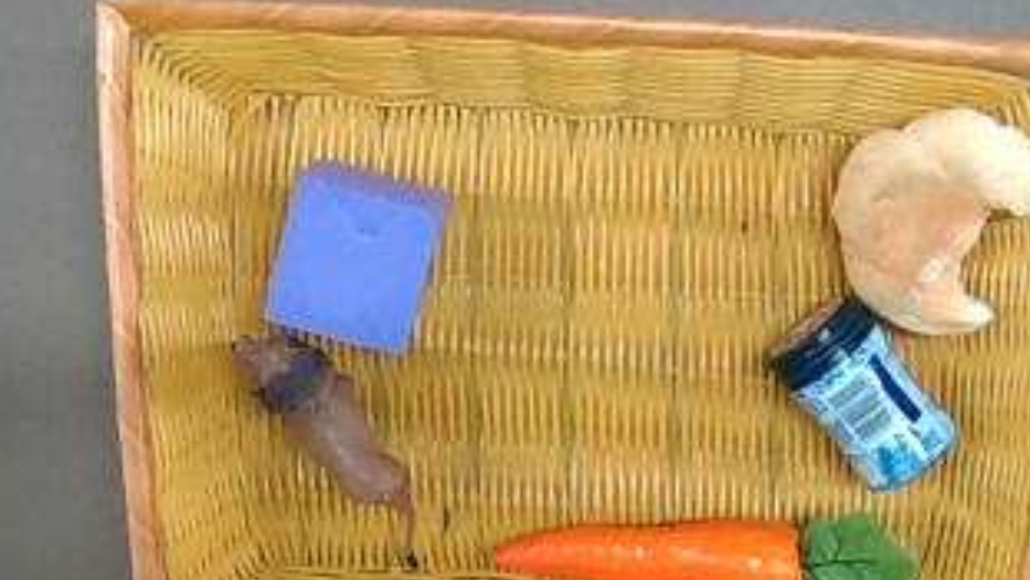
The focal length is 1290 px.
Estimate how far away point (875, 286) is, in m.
0.552
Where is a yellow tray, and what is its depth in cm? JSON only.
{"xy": [637, 167], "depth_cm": 57.2}
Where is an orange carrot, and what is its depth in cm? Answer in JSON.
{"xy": [723, 558], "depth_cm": 58.3}
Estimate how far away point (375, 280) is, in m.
0.523
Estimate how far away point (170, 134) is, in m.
0.529
